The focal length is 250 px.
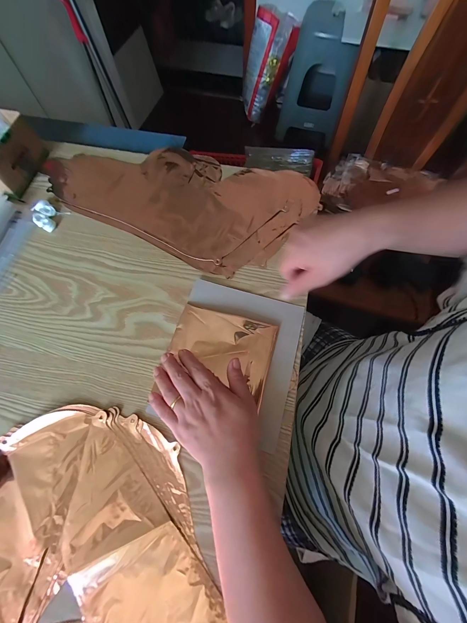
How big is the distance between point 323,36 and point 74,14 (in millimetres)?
1190

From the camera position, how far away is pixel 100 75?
0.911 meters

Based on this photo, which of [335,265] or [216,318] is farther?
[216,318]

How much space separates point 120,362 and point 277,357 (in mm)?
212

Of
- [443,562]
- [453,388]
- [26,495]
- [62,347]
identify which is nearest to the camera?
[443,562]

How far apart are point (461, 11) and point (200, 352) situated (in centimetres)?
94.1

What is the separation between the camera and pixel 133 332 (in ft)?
1.166

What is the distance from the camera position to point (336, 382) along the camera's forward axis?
0.372 metres

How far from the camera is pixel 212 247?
40.7cm

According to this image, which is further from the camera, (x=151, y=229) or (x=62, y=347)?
(x=151, y=229)

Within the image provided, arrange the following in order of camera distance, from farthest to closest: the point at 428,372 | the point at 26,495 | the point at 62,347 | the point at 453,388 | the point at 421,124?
the point at 421,124
the point at 62,347
the point at 26,495
the point at 428,372
the point at 453,388

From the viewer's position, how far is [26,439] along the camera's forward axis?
300mm

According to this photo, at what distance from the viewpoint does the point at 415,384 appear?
224mm

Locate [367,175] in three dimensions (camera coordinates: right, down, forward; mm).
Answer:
(419, -424, 788)

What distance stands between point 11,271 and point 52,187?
0.588ft

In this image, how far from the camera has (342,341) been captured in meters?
0.516

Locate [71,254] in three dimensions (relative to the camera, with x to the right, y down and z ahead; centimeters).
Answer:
(-26.2, -9.3, 40.8)

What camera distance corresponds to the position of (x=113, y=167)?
479 millimetres

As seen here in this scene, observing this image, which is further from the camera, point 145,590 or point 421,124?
point 421,124

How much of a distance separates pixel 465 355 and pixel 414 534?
0.442ft

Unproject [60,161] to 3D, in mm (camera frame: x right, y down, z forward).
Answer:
(-337, -293, 492)

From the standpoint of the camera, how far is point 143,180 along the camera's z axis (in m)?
0.460

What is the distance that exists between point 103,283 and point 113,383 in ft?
0.507
